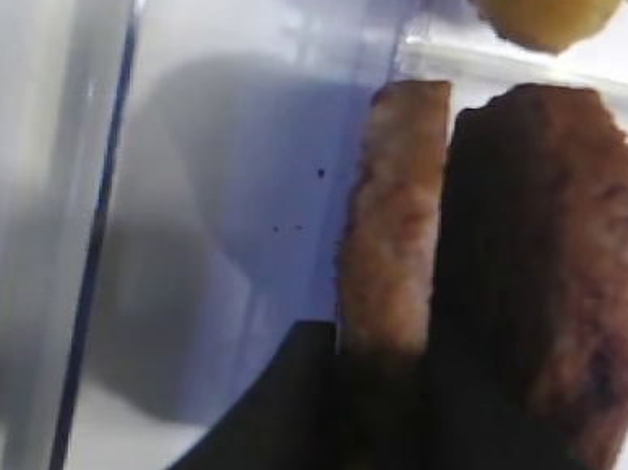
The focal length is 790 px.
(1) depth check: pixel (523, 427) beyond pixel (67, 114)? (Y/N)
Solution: N
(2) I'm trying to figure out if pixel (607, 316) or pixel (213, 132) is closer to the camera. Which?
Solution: pixel (607, 316)
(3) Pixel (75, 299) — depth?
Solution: 0.191 metres
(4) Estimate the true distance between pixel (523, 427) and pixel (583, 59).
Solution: 0.134 metres
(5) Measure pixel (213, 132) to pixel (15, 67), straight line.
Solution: 0.043 metres
